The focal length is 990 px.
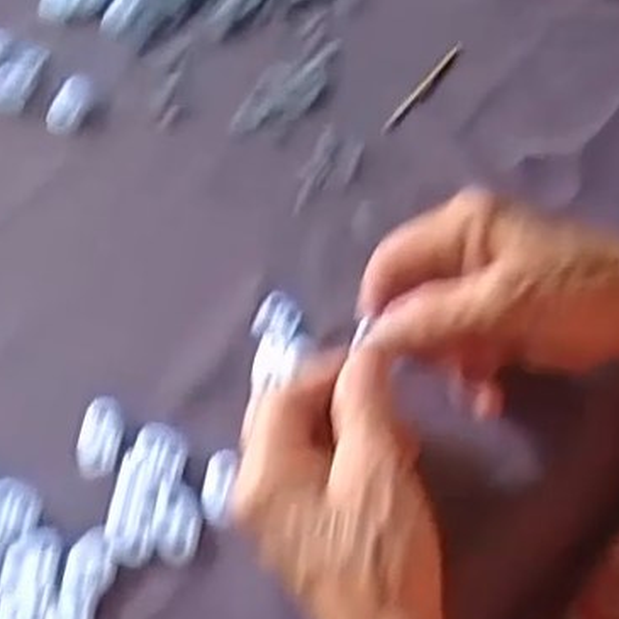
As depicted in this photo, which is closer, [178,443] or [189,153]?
[178,443]

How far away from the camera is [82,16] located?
52.3cm

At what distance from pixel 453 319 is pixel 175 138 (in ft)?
0.610

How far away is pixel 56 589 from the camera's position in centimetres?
41.4

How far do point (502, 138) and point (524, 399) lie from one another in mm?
140

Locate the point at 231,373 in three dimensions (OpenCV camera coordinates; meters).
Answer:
(-0.033, 0.027, 0.439)

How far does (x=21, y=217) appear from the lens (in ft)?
1.599

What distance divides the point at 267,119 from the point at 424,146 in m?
0.081

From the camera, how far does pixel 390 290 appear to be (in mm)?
405

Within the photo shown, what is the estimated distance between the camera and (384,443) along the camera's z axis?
0.364m

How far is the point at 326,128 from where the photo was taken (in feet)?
1.617

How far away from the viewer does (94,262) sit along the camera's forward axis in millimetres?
483

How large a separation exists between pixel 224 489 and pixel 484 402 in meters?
0.113

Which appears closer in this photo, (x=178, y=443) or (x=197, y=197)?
(x=178, y=443)

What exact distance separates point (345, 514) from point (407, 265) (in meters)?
0.104

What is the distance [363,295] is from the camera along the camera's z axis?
0.408 meters

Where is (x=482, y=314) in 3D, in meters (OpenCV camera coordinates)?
(0.068, 0.002, 0.385)

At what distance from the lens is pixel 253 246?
48.2cm

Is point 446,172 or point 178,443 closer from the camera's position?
point 178,443

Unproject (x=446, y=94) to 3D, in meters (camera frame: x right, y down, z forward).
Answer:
(0.070, -0.110, 0.496)

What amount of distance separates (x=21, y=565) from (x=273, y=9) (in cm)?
29.8
